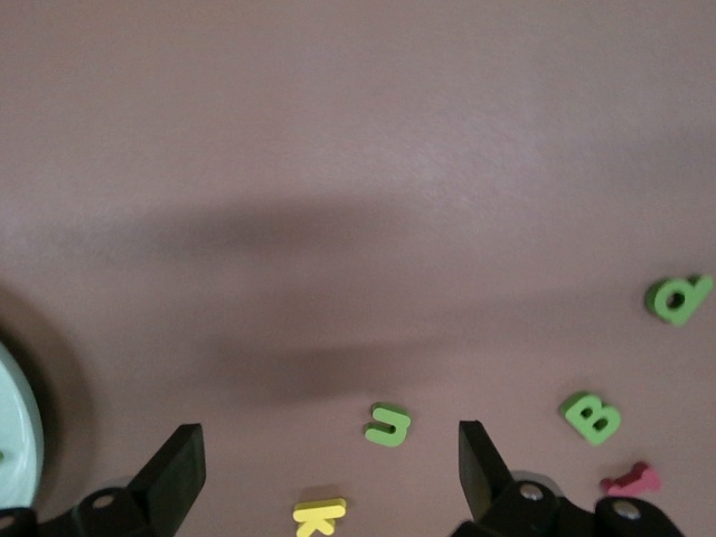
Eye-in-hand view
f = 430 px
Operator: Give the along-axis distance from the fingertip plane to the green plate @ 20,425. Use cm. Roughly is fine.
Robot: Only counting the approach direction, the green plate @ 20,425 is forward of the fingertip plane by 10 cm.
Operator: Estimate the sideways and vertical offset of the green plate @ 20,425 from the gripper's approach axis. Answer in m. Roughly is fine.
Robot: To line the gripper up with the green plate @ 20,425 in its own frame, it should move 0.20 m to the left and 0.05 m down.
